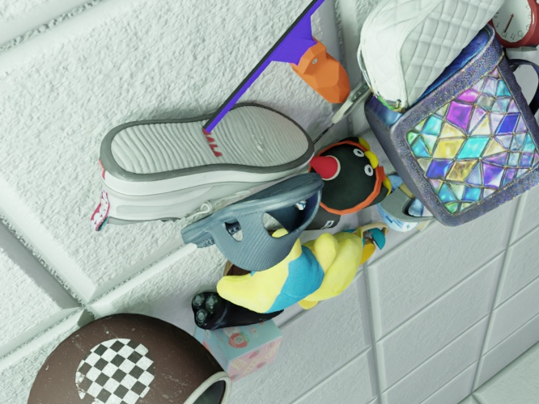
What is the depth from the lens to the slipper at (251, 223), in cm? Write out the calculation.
Opposite edges: (184, 242), (322, 180)
Actual span across the line of sight ≈ 16.7 cm
Span in the image = sqrt((322 - 184)^2 + (242 - 180)^2) = 151 px
Focal length ≈ 740 px
Depth = focal length * actual span / span in the image = 740 * 16.7 / 151 = 81.8 cm
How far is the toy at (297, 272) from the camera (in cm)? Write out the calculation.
Opposite edges: (223, 298), (362, 231)
Actual span across the line of sight ≈ 21.4 cm
Span in the image = sqrt((362 - 223)^2 + (298 - 231)^2) = 154 px
Depth = focal length * actual span / span in the image = 740 * 21.4 / 154 = 102.8 cm
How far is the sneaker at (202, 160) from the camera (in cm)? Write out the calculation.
Opposite edges: (102, 179), (313, 144)
Actual span across the line of sight ≈ 23.1 cm
Span in the image = sqrt((313 - 102)^2 + (179 - 144)^2) = 214 px
Depth = focal length * actual span / span in the image = 740 * 23.1 / 214 = 79.9 cm
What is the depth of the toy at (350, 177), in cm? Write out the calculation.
Opposite edges: (320, 201), (387, 176)
Actual span across the line of sight ≈ 9.1 cm
Span in the image = sqrt((387 - 320)^2 + (201 - 176)^2) = 72 px
Depth = focal length * actual span / span in the image = 740 * 9.1 / 72 = 93.5 cm
